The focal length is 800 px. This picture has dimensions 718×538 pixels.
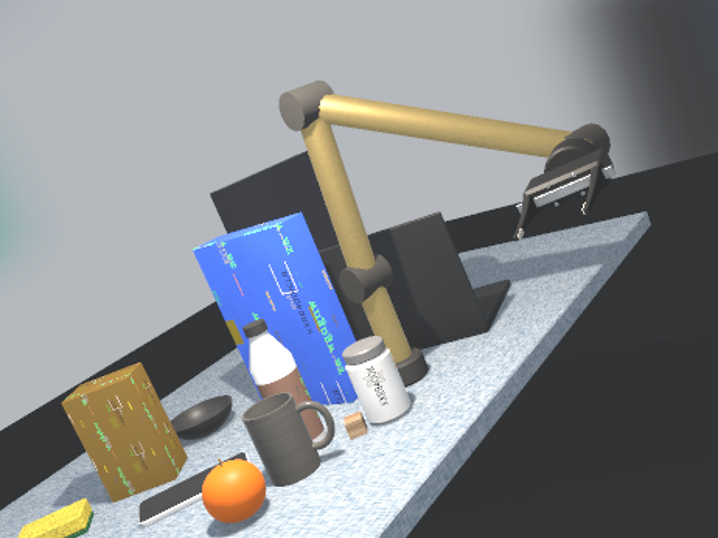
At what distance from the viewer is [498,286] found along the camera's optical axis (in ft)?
4.532

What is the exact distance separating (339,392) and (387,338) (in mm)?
113

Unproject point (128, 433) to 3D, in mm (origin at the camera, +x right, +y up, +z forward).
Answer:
(-321, -229, 1139)

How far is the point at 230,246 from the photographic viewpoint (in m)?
1.181

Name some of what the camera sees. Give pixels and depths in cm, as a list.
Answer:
- box (286, 299): 115.4 cm
- bowl (202, 414): 134.4 cm
- jar (376, 380): 102.1 cm
- sponge (53, 529): 108.9 cm

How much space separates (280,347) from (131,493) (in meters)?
0.334

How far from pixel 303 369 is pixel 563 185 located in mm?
487

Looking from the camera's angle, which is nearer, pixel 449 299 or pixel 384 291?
pixel 384 291

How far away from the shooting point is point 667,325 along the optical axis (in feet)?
8.867

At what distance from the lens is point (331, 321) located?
45.52 inches

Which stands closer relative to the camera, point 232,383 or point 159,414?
point 159,414

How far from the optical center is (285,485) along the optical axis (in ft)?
3.224

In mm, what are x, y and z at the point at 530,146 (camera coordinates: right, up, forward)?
(229, 162, 1053)

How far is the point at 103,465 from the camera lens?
1.151m

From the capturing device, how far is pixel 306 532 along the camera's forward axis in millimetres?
851

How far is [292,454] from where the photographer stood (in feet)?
3.196

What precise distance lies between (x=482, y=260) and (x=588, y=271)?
14.36 inches
